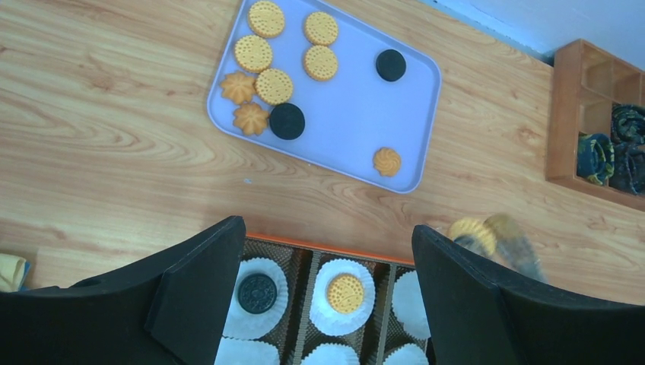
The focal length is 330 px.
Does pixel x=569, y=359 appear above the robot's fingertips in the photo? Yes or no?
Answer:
No.
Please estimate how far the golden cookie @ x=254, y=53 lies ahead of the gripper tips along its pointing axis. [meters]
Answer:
0.307 m.
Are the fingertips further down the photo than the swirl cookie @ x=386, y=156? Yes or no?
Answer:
Yes.
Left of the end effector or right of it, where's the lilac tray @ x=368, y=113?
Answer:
Right.
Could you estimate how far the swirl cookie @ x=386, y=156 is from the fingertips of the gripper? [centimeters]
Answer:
33.0 cm.
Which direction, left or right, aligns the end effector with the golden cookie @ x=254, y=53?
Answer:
Left.
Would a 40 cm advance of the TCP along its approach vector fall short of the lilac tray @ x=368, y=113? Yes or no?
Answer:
No.
